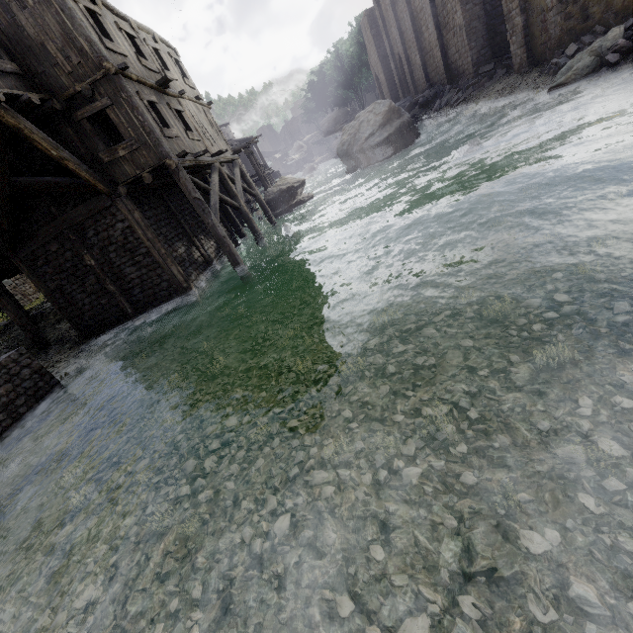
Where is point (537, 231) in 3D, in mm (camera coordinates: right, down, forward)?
(4311, -1649, 6172)

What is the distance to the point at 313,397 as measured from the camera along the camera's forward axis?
4.99 meters

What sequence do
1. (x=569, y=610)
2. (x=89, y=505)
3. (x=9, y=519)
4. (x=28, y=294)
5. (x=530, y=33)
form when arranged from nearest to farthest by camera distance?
(x=569, y=610), (x=89, y=505), (x=9, y=519), (x=530, y=33), (x=28, y=294)

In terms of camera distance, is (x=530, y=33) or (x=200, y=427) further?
(x=530, y=33)

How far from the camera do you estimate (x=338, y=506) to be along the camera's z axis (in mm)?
3330

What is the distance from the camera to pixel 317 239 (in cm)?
1306

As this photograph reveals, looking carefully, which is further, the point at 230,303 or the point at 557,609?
the point at 230,303

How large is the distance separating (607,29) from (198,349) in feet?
65.7

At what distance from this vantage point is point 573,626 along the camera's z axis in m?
2.04

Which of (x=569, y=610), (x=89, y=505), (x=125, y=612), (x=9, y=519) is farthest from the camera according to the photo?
(x=9, y=519)

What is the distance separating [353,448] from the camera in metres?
3.83

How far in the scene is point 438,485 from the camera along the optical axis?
309 centimetres

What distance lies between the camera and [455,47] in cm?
2328

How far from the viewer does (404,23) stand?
30219 millimetres

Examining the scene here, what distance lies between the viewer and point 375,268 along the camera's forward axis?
26.7 feet

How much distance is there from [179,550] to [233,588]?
0.99 meters

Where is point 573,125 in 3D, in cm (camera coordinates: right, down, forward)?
(798, -595, 984)

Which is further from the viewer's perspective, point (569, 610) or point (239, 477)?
point (239, 477)

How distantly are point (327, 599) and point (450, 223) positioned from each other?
8.34 m

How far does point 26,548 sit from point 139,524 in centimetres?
209

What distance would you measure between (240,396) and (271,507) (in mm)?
2476

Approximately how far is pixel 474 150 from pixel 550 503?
47.0 ft

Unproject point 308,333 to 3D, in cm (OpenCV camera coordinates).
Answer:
(-18, 37, 677)
